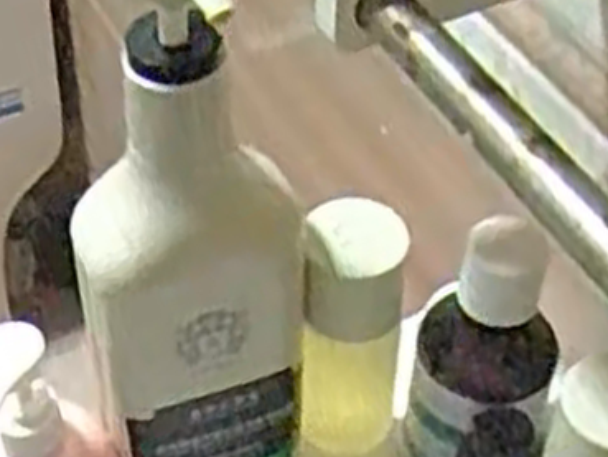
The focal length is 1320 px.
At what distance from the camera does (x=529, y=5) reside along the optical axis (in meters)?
0.556

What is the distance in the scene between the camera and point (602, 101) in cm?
53.5

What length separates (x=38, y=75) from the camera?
1.344 metres

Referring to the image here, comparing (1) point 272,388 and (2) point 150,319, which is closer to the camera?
(2) point 150,319

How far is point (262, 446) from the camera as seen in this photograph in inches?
22.37

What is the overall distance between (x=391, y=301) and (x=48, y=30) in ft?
2.857

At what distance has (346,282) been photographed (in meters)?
0.524

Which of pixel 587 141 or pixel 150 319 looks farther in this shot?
pixel 587 141

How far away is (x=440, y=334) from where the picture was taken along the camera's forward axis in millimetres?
552

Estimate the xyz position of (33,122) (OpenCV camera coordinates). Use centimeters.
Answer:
(-28.8, -11.3, 138.7)

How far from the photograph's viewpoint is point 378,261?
1.739 ft

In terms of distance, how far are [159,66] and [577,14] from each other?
189 millimetres

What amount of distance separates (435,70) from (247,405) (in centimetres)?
19.0

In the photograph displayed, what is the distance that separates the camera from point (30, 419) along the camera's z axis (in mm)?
505

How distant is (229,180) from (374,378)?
172 mm

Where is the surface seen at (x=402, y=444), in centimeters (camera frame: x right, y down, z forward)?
(4.5, 9.9, 60.8)

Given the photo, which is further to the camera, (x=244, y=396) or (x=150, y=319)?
(x=244, y=396)

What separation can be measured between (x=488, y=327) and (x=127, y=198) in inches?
6.41

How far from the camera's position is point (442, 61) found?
1.363ft

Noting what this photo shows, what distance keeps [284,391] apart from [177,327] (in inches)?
2.87

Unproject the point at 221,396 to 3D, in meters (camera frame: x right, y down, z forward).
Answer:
(-0.034, 0.068, 0.535)
